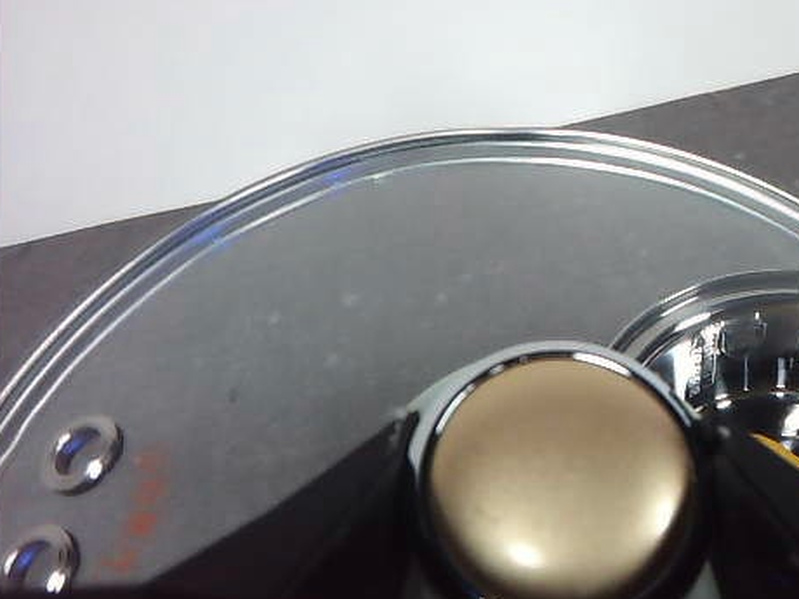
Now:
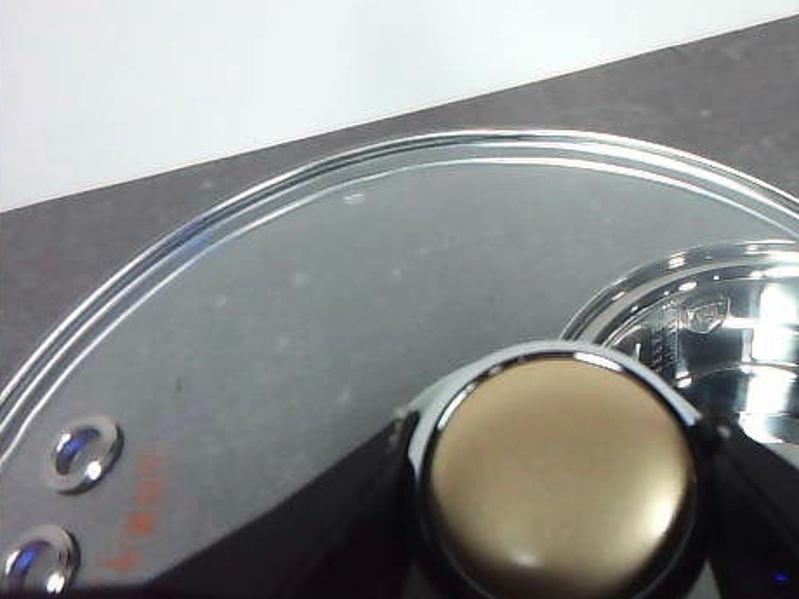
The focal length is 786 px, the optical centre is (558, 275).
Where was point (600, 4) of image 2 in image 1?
[640, 51]
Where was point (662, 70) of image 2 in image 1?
[698, 115]
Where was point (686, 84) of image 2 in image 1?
[721, 128]
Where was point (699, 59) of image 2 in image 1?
[733, 106]
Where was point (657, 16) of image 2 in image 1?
[694, 64]
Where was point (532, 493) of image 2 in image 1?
moved
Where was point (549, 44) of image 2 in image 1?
[590, 88]
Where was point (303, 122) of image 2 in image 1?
hidden
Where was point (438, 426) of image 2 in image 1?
moved
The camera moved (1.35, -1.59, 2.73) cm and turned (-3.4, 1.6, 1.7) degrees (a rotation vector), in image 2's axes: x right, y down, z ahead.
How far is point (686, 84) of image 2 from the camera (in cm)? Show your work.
In image 1: (721, 128)
Lens distortion: small
With the camera's turn undone = (721, 128) rotated by (3.4, -1.6, -1.7) degrees = (695, 76)
Parallax in x = 695 − 686 = 9 px, too small to triangulate
Estimated depth ≈ 81.7 cm
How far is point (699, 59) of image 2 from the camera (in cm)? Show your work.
In image 1: (733, 106)
Lens distortion: small
With the camera's turn undone = (733, 106) rotated by (3.4, -1.6, -1.7) degrees = (707, 53)
Parallax in x = 707 − 699 = 8 px, too small to triangulate
Estimated depth ≈ 85.0 cm
